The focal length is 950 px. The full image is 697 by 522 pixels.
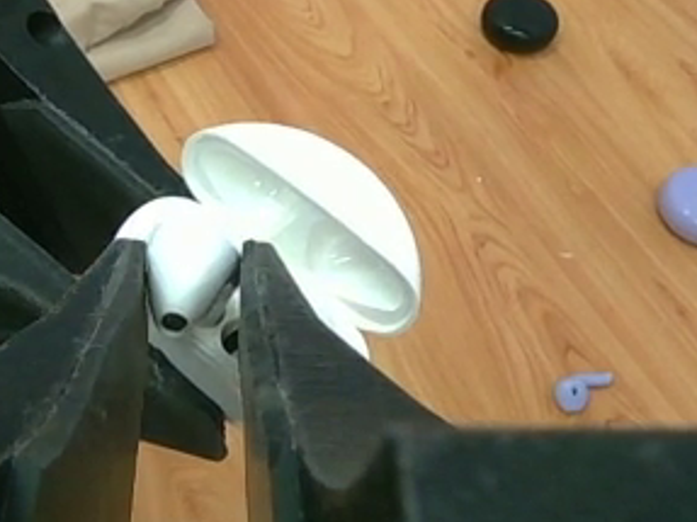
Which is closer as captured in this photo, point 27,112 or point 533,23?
point 27,112

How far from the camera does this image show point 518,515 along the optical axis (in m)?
0.035

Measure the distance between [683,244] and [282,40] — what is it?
265mm

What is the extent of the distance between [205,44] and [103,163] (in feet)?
1.379

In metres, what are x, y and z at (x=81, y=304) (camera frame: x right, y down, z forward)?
(-0.033, 0.005, 0.114)

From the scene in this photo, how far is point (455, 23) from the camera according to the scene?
62.7 centimetres

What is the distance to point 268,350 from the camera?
4.02 inches

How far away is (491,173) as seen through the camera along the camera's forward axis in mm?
557

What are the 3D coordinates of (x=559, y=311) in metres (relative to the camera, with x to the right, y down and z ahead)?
(0.107, 0.025, 0.511)

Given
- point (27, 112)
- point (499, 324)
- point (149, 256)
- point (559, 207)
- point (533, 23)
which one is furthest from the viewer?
point (533, 23)

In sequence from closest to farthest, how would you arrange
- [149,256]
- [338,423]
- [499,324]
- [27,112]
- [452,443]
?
[452,443] < [338,423] < [149,256] < [27,112] < [499,324]

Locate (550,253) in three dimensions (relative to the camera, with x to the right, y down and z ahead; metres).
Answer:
(0.107, -0.005, 0.531)

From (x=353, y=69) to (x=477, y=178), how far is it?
10.7 cm

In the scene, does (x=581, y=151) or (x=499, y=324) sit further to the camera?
(x=581, y=151)

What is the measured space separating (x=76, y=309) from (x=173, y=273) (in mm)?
39

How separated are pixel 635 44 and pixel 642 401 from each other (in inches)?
10.19

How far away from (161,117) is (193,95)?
0.086 feet

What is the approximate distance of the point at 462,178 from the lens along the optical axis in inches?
21.78

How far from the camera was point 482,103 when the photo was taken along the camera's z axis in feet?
1.927

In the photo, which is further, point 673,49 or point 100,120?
point 673,49

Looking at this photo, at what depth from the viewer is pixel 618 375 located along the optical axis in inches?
19.50

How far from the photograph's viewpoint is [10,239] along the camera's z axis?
0.164 metres

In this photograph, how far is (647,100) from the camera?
1.985ft
